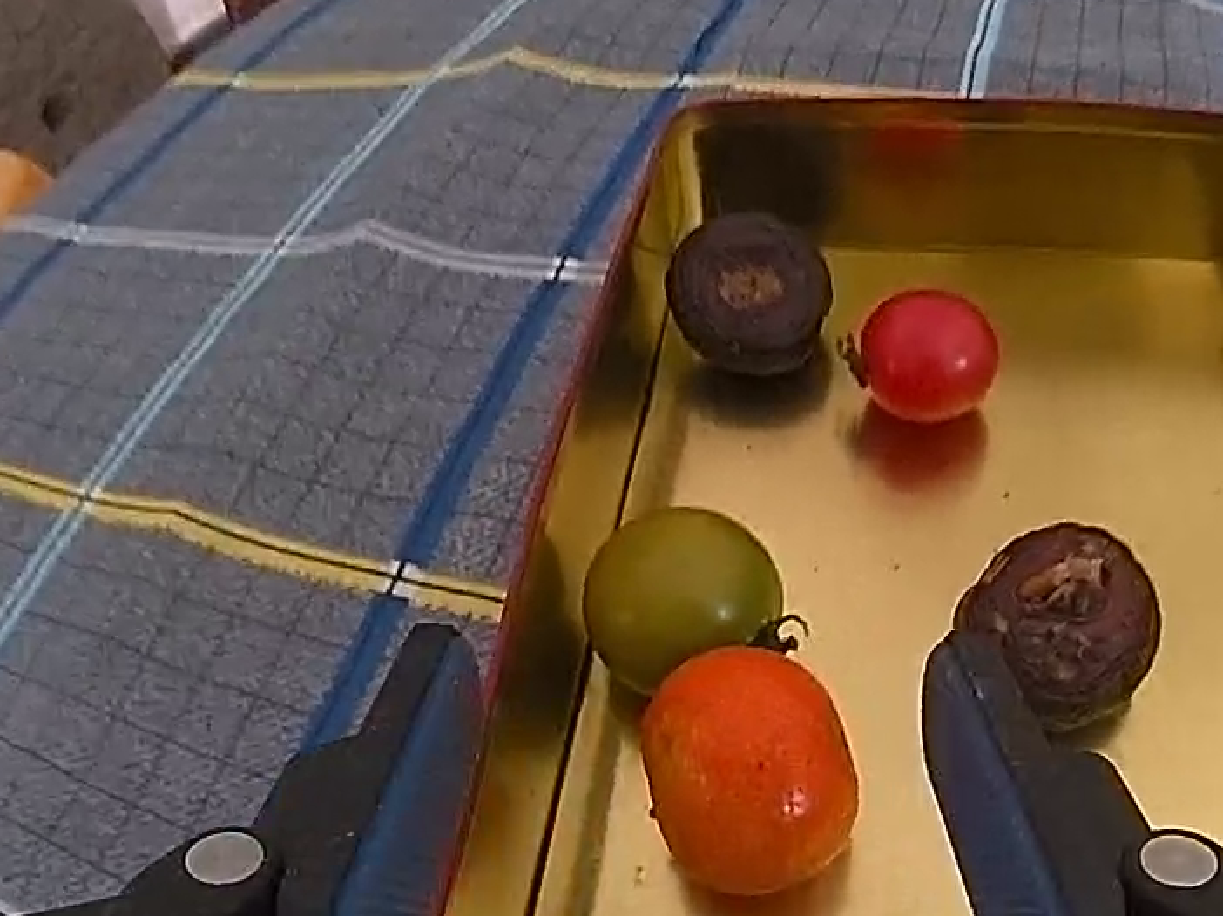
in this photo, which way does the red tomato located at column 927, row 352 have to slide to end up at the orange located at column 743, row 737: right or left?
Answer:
left
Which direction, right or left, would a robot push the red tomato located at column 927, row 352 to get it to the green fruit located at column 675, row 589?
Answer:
left
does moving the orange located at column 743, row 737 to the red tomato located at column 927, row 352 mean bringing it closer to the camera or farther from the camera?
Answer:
farther
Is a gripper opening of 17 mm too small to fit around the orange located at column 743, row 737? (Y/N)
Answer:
Y
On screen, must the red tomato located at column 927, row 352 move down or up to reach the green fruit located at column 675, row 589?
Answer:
down
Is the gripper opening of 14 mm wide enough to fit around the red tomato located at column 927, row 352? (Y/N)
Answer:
N
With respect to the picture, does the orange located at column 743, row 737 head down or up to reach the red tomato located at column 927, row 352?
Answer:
up
